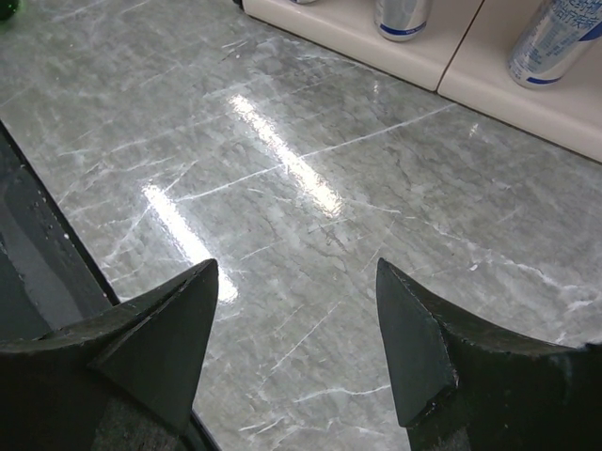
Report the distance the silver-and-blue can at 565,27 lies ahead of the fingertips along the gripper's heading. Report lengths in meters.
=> 0.204
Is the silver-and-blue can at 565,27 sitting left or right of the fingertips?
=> right
